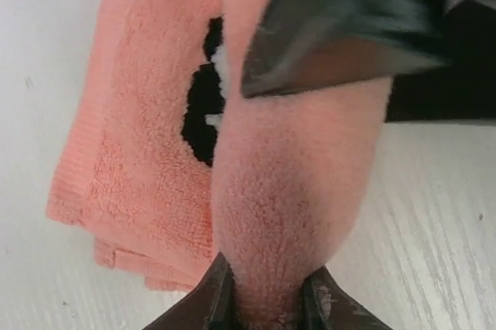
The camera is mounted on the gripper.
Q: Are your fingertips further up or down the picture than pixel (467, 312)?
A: The fingertips are further up in the picture.
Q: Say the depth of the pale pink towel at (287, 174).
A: Somewhere near 12.0cm.
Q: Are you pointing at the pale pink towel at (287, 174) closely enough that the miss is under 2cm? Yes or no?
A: No.
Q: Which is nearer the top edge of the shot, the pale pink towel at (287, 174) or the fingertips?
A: The pale pink towel at (287, 174) is closer to the top edge than the fingertips.
